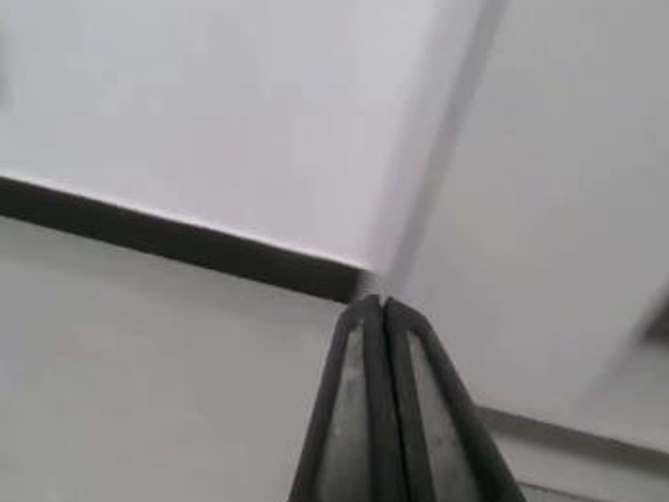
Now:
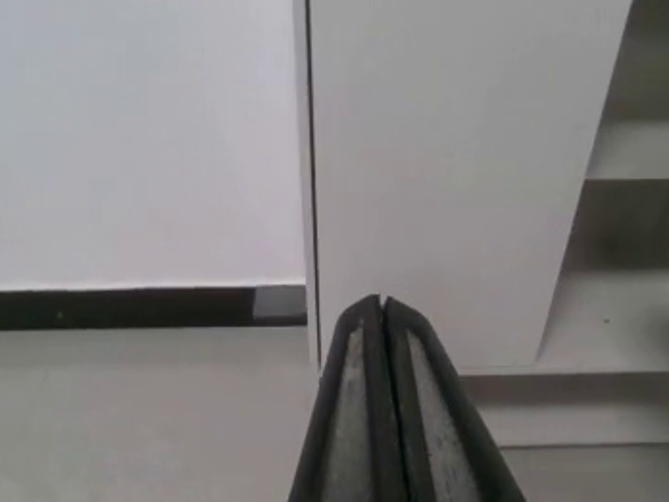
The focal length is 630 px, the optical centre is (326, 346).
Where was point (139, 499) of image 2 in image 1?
[157, 441]
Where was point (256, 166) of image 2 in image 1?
[353, 143]
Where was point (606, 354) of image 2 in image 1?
[639, 430]
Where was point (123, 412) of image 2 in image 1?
[158, 348]
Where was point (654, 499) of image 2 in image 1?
out of view
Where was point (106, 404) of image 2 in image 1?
[142, 336]
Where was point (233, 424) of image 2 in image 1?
[261, 389]
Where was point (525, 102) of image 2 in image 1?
[663, 195]
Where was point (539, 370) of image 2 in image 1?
[573, 429]
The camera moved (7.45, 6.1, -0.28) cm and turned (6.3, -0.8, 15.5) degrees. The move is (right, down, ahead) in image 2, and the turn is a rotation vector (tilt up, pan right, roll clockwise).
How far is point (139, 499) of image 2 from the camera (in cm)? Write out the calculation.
Match in image 1: (157, 441)
Lens distortion: small
Without the rotation = (157, 441) rotated by (-6.3, 0.8, -15.5) degrees = (204, 554)
Disparity in x = 204 − 139 = 65 px
Pixels from centre = 204 − 326 = -122 px
Depth = (focal length × move right − pixels from centre × move ahead) / disparity = (630 × 7.45 − (-122) × (-0.28)) / 65 = (4693.5 − 34.16) / 65 = 4659.34 / 65 = 71.7 cm
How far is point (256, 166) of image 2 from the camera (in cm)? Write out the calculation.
Match in image 1: (353, 143)
Lens distortion: small
Without the rotation = (353, 143) rotated by (-6.3, 0.8, -15.5) degrees = (316, 215)
Disparity in x = 316 − 256 = 60 px
Pixels from centre = 316 − 326 = -10 px
Depth = (focal length × move right − pixels from centre × move ahead) / disparity = (630 × 7.45 − (-10) × (-0.28)) / 60 = (4693.5 − 2.8) / 60 = 4690.7 / 60 = 78.2 cm
